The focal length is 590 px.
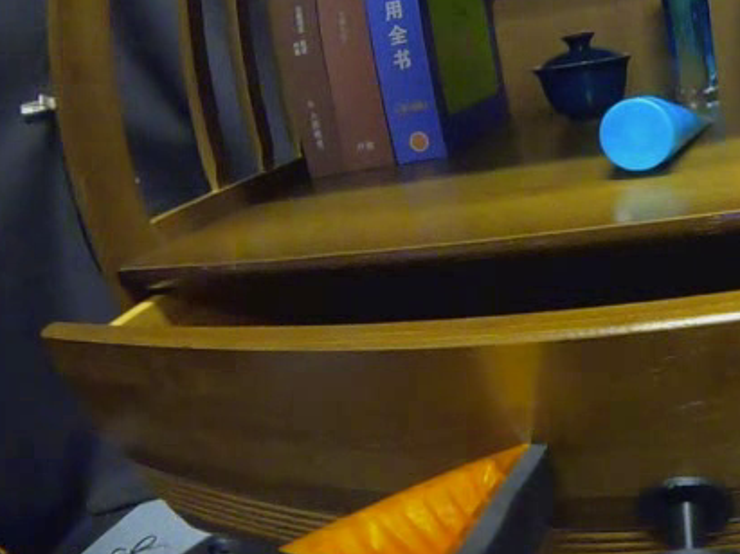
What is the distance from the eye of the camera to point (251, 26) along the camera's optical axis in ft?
1.248

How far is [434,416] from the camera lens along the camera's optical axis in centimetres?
14.7

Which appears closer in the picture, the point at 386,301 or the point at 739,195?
the point at 739,195

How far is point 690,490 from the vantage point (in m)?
0.121

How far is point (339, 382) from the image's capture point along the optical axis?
156 millimetres

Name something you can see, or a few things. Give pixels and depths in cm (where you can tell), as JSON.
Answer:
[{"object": "light blue cylinder", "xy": [650, 132], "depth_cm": 20.3}, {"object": "small dark blue lidded cup", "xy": [582, 74], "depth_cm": 35.8}, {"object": "tall clear blue bottle", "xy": [686, 20]}, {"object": "wooden cabinet", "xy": [92, 60]}]

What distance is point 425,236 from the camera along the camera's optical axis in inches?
8.37

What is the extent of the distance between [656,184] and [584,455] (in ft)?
0.403

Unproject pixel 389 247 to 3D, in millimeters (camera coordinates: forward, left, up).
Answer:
(212, -7, 12)

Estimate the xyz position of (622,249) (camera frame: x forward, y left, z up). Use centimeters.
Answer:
(16.7, -7.6, 0.9)

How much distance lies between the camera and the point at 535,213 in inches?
8.02

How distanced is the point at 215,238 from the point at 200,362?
0.453 feet

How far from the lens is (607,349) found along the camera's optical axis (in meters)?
0.117

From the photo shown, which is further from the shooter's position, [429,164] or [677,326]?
[429,164]

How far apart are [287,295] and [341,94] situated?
0.213 m

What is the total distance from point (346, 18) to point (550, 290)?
0.922 ft

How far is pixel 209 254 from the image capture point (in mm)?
278

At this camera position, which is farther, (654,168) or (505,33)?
(505,33)
